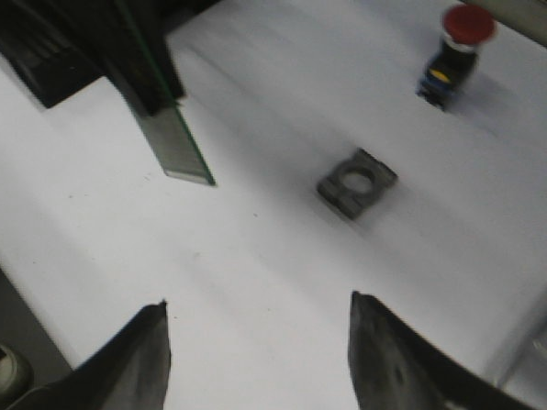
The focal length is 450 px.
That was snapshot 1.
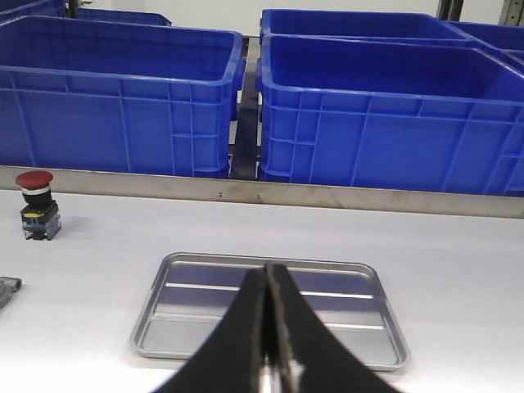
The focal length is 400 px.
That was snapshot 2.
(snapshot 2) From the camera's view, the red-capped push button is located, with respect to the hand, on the left.
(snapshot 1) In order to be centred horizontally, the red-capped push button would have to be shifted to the left.
